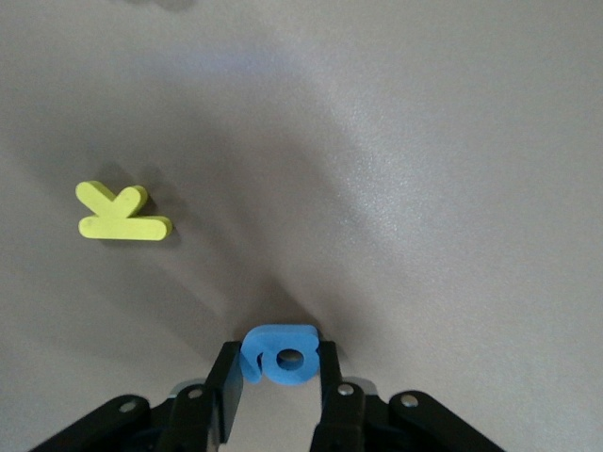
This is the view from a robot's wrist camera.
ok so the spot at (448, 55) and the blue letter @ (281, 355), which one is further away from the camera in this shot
the blue letter @ (281, 355)
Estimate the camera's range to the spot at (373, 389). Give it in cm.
16.1 cm
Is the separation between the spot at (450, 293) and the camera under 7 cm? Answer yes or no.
no
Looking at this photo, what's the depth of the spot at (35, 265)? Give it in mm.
145 mm
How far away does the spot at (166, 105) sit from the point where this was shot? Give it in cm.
13.5 cm
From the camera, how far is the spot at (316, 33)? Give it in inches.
5.2 in
